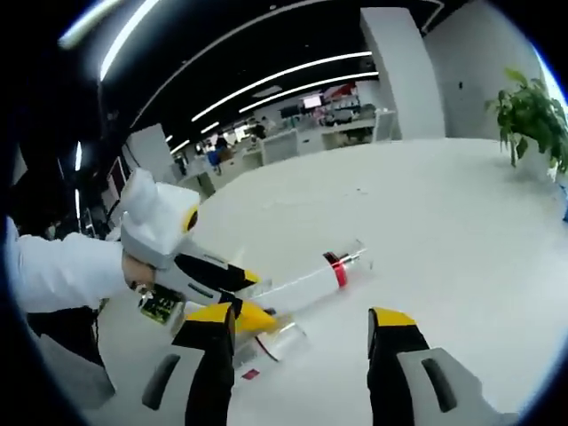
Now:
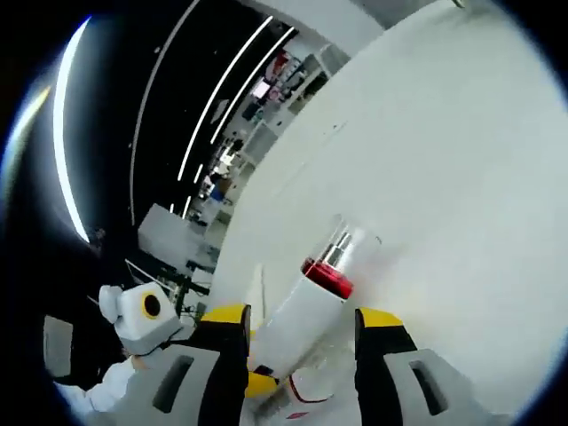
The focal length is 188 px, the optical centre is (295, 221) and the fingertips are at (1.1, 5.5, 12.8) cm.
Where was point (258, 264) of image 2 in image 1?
[240, 247]
